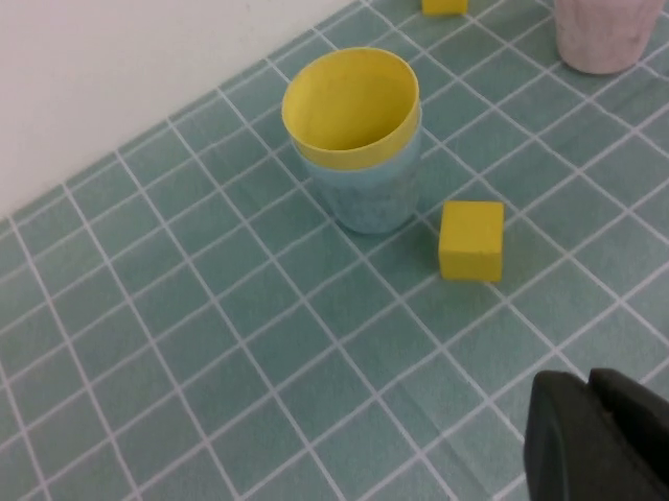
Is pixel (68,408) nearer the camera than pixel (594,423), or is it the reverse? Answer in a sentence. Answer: Pixel (594,423) is the nearer one.
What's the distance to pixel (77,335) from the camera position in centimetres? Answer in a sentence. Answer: The depth is 43.1 cm.
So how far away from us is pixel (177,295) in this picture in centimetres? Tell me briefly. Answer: 43.1 cm from the camera.
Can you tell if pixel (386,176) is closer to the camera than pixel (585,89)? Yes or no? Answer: yes
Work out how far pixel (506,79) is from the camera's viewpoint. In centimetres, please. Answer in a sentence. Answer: That's 47.1 cm.
